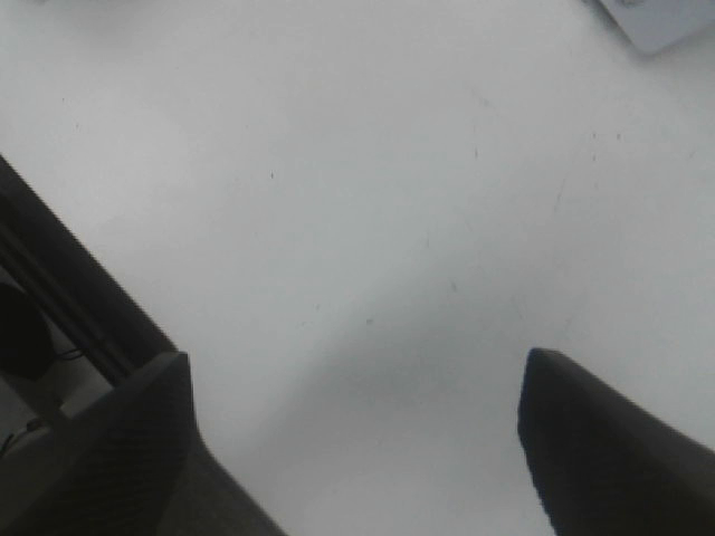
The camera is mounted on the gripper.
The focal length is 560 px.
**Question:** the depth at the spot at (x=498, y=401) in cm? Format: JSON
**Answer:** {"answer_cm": 33.0}

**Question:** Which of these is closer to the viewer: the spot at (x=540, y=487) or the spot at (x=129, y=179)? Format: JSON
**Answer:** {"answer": "spot at (x=540, y=487)"}

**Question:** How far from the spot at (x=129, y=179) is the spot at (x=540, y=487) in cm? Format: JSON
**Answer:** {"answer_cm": 26.4}

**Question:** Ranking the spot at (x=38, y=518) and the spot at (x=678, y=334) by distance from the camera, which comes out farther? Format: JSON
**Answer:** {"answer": "spot at (x=678, y=334)"}

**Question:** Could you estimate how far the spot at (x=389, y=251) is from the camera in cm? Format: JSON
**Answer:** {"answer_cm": 32.4}

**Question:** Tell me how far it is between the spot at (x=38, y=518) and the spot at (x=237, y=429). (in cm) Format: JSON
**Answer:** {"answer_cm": 25.6}

